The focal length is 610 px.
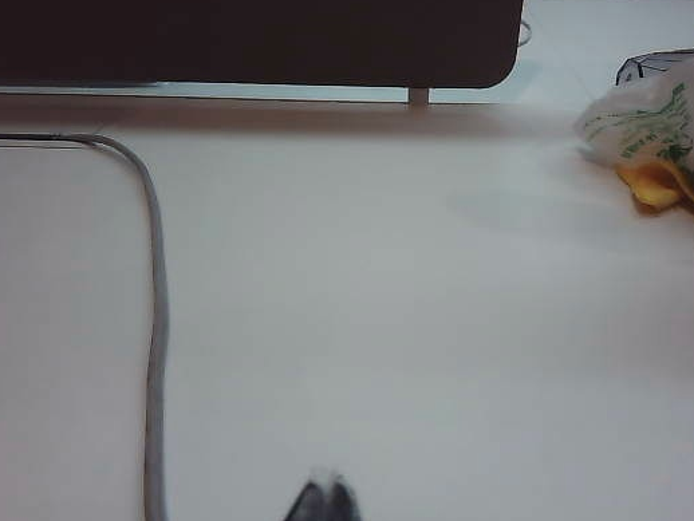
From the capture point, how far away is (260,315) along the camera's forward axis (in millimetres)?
365

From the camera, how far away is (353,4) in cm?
61.8

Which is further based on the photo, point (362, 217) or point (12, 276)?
point (362, 217)

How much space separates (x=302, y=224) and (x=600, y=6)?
3.302 ft

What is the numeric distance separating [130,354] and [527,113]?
0.497 meters

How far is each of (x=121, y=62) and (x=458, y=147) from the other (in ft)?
1.267

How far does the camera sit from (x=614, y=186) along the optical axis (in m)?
0.500

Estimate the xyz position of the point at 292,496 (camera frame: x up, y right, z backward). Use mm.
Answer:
(-99, -23, -259)

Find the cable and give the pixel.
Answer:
(154,342)

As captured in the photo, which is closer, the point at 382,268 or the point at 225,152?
the point at 382,268

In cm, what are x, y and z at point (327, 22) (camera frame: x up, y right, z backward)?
(24.6, -2.0, -63.2)

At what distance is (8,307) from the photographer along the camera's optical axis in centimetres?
38.2

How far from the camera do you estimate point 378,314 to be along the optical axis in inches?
14.29

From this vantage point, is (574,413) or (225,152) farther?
(225,152)

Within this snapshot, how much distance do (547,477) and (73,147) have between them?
1.727 ft

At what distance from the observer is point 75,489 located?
26.7 cm

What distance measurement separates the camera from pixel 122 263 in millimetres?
421

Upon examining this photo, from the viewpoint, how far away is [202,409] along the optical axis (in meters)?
0.303
